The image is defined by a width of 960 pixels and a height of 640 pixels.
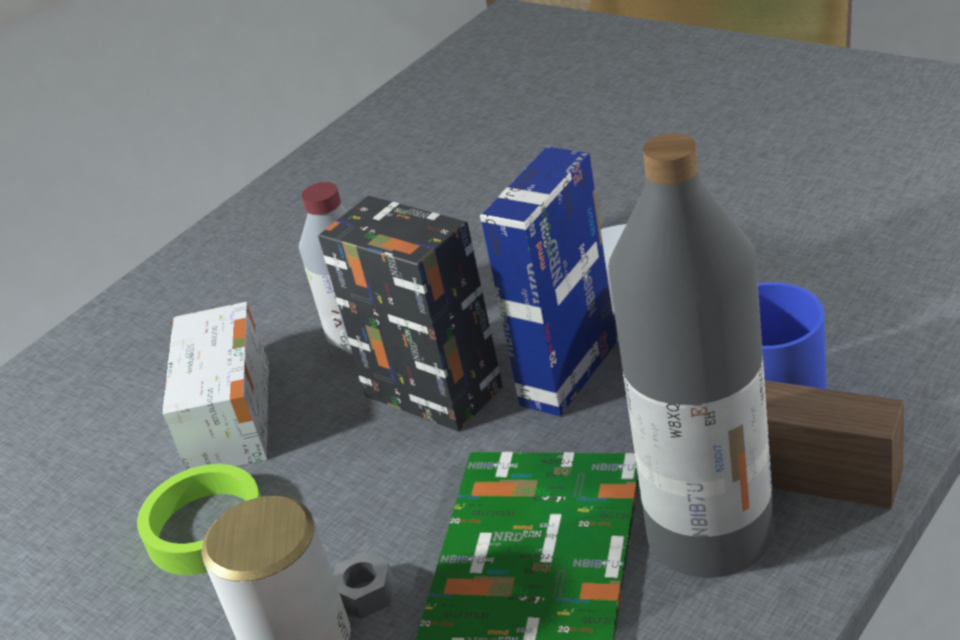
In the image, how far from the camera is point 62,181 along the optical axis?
3.179 meters

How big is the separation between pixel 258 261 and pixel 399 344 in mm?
326

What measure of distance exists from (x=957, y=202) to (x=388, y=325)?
53.1 centimetres

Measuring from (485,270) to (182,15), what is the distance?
2.839m

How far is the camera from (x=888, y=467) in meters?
0.926

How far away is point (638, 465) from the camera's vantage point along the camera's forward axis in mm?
911

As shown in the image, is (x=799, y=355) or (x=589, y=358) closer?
(x=799, y=355)

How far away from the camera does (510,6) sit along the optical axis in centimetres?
172.1

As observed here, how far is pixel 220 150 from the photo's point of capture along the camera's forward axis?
3.165 metres

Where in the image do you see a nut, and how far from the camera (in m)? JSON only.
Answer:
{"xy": [360, 574], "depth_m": 0.975}

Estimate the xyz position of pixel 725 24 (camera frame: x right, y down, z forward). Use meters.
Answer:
(0.394, -0.474, 2.206)

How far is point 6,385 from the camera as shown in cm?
125.3

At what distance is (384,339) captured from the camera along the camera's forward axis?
3.541ft

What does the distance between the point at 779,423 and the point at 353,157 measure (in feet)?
2.244

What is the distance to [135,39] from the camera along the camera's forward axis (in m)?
3.777

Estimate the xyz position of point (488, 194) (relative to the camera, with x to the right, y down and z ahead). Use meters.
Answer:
(0.008, -0.125, 1.372)

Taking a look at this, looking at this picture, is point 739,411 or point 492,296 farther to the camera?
point 492,296

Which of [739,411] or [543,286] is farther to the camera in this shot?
[543,286]

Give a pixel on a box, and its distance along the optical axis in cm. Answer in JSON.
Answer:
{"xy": [413, 310], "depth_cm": 103.2}
